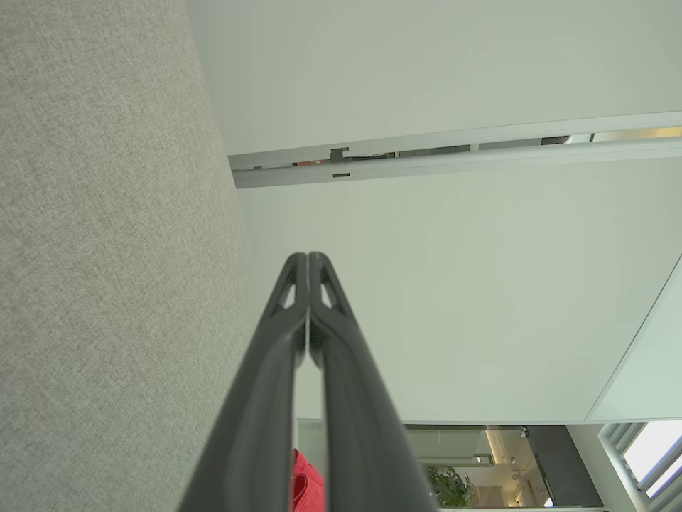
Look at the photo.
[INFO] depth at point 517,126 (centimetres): 66
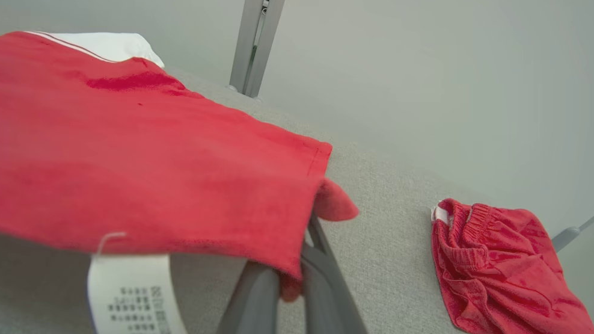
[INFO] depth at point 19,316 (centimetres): 15
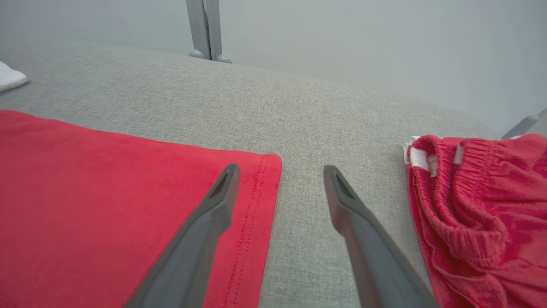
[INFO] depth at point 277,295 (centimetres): 12
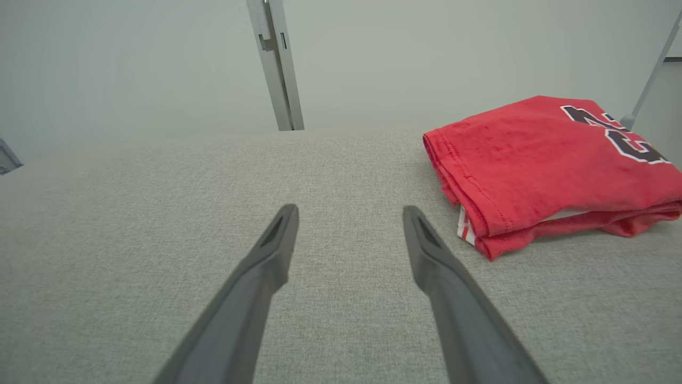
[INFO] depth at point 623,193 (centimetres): 19
